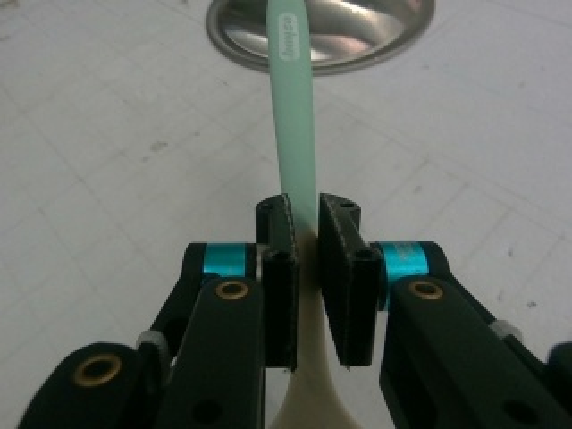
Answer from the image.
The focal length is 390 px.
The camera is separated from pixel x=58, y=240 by 6.6 in.
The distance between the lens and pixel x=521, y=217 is 6.2 in.
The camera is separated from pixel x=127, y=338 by 5.5 in.
